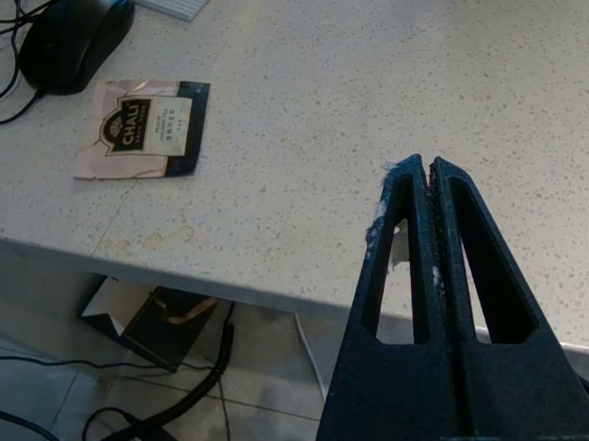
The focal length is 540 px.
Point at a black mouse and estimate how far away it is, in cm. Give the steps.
Location: (78, 30)
Edge pixels: (42, 13), (104, 60)
Apparent size = √((104 - 42)² + (60 - 13)²) = 78 px
Real size ≈ 6.7 cm
Distance = focal length · real size / apparent size = 540 · 6.7 / 78 = 46.4 cm
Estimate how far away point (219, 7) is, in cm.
49.9
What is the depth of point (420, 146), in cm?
41.3
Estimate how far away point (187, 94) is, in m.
0.436
